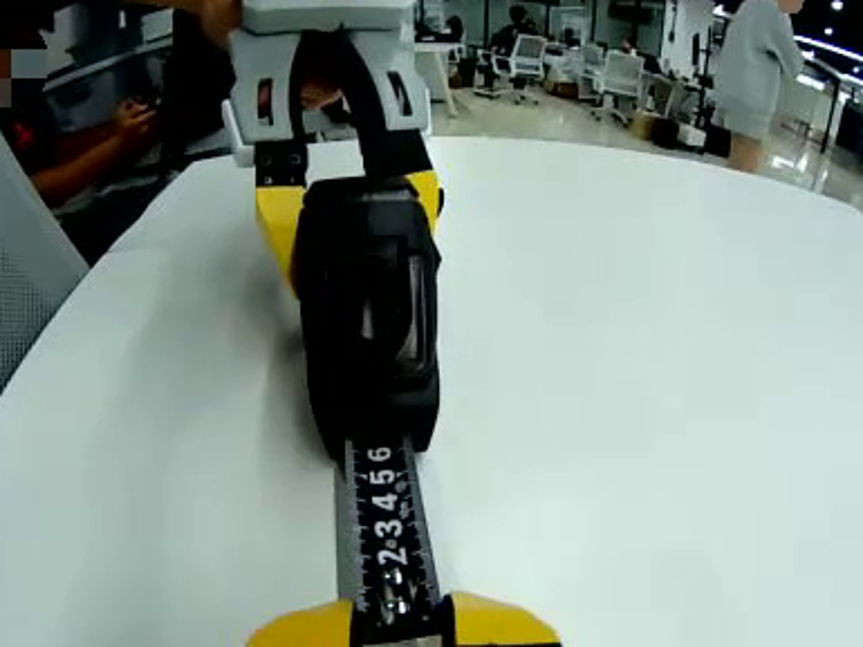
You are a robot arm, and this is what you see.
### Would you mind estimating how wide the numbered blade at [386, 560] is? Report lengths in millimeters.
25

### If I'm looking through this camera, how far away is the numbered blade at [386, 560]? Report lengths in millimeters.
128

